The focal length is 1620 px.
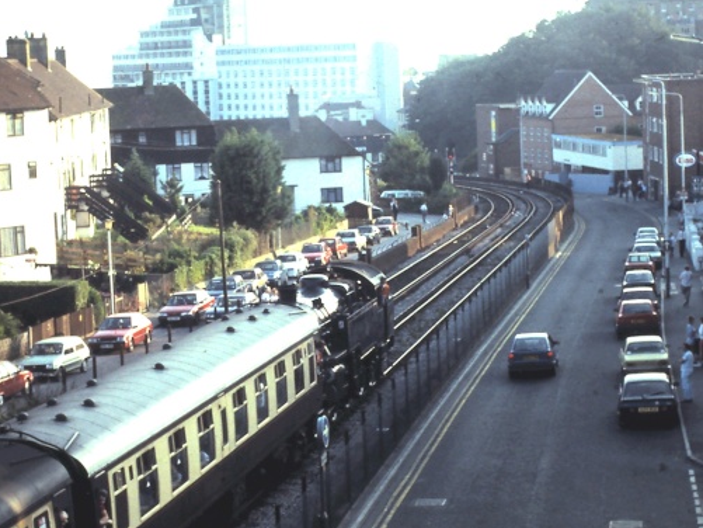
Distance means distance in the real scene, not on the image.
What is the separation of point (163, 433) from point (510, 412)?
55.6 feet

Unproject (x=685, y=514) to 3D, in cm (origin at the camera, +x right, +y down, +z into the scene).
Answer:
(581, 435, 2805)

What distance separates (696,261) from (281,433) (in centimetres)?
4469

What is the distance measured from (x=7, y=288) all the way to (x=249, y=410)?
35.4 meters

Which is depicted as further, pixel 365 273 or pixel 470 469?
pixel 365 273

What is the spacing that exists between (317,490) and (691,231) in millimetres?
51732

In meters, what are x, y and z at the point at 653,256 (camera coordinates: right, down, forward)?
(12.96, -0.33, 69.53)

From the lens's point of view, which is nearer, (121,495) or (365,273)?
(121,495)

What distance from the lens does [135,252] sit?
2913 inches

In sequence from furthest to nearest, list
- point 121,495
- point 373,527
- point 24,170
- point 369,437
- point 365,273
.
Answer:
1. point 24,170
2. point 365,273
3. point 369,437
4. point 373,527
5. point 121,495

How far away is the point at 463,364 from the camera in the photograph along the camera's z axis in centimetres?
4616

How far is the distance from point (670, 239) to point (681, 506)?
49.4 meters

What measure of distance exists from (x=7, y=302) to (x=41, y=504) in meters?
42.7

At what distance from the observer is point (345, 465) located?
97.9 feet

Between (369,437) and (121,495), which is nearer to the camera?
(121,495)

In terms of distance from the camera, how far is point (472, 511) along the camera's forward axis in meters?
28.7

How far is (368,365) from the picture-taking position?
1619 inches

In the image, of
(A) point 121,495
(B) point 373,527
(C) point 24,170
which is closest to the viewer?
(A) point 121,495

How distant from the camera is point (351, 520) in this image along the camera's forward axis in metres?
28.3

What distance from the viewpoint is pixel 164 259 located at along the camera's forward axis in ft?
231

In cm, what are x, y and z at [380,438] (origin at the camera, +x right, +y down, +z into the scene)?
(59, 352, 3256)

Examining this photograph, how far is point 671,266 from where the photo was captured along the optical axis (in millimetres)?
73394

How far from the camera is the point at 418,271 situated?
2938 inches
